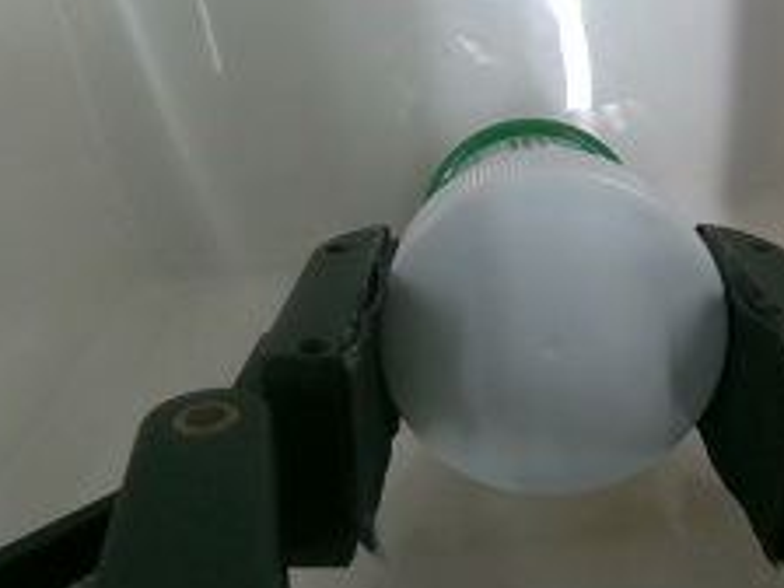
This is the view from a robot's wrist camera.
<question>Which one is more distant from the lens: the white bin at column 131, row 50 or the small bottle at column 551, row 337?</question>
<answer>The white bin sits farther back.</answer>
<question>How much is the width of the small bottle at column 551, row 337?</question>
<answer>I'd estimate 4.0 cm.</answer>
